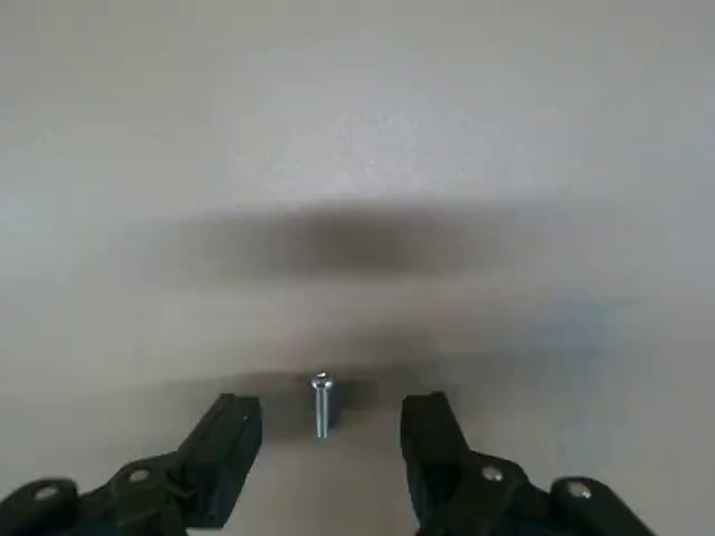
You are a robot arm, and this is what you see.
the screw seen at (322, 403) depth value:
0.18 m
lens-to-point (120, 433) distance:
0.18 m
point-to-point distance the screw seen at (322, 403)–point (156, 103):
0.14 m
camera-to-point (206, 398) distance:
0.18 m
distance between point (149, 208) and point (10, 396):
0.10 m
